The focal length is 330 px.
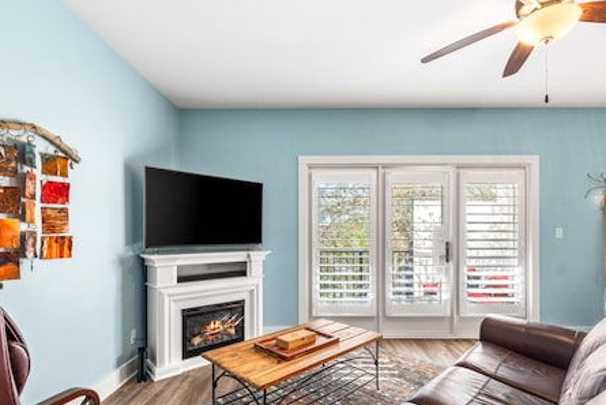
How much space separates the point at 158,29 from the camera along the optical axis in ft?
7.68

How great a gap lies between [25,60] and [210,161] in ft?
6.26

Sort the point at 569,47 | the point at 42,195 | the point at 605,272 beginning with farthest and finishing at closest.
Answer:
the point at 605,272, the point at 569,47, the point at 42,195

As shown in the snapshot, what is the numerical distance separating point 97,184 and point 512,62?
287 cm

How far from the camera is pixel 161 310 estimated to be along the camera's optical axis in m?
2.58

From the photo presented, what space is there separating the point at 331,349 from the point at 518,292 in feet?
8.66

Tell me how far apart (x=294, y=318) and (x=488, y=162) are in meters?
2.71

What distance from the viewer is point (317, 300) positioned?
354cm

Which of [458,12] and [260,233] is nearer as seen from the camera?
[458,12]

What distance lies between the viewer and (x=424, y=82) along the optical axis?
10.0 feet

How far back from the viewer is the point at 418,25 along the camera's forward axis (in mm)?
2216

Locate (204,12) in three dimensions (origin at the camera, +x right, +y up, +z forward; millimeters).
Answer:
(-599, 1146, 2151)

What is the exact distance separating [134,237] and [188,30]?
5.37ft

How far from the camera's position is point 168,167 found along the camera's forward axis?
3.39 m

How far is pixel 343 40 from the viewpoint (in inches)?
94.7

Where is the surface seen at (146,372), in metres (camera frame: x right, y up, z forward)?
(-1.25, -1.37, 2.53)

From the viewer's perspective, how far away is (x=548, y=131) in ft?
11.8

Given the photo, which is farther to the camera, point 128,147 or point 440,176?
point 440,176

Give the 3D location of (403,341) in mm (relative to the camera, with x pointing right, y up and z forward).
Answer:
(1093, -1516, 3382)

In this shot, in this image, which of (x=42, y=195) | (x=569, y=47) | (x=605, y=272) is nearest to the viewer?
(x=42, y=195)

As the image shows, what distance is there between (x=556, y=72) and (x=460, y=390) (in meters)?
2.80

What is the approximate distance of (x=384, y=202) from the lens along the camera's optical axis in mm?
3594
